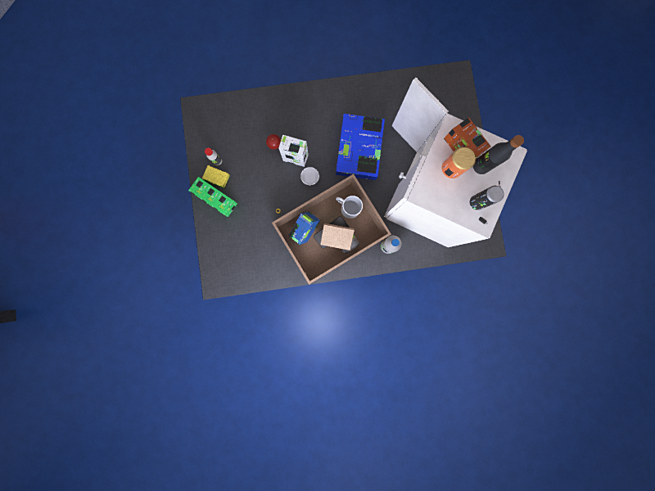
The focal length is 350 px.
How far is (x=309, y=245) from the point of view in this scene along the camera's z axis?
156.1cm

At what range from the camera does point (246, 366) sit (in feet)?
7.12

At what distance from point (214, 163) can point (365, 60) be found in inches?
55.25

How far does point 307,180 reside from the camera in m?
1.58

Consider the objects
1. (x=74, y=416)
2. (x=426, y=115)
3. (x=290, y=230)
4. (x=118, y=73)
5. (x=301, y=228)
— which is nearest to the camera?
(x=426, y=115)

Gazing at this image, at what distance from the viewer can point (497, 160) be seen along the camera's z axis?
106.8 centimetres

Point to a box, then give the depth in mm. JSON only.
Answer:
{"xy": [294, 150], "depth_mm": 1428}

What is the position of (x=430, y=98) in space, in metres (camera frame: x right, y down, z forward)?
(0.362, -0.518, 1.228)

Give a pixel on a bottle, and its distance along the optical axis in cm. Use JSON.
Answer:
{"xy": [497, 155], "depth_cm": 105.3}

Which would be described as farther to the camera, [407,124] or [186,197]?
[186,197]

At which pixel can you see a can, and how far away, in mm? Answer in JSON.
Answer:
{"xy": [486, 197], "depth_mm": 1069}

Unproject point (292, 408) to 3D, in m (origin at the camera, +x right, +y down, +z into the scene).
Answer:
(-0.215, 1.008, 2.151)

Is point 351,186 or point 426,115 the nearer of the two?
point 426,115

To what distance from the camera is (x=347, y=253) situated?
1.56 metres

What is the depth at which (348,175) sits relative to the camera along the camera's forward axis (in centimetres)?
157.4

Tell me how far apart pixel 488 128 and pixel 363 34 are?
105.1 centimetres

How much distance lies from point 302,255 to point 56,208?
1.79m

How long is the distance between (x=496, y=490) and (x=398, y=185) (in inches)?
78.02

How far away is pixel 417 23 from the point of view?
2.37 m

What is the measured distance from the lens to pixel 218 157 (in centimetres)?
153.2
